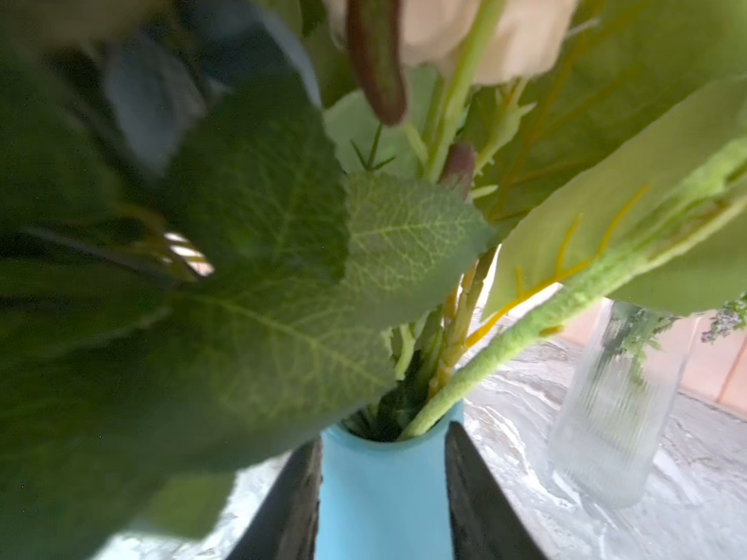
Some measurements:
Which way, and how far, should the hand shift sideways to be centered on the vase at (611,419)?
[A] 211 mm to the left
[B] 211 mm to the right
B
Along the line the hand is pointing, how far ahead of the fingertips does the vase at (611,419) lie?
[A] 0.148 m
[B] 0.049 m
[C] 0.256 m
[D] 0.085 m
A
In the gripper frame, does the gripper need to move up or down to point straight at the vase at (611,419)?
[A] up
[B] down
B
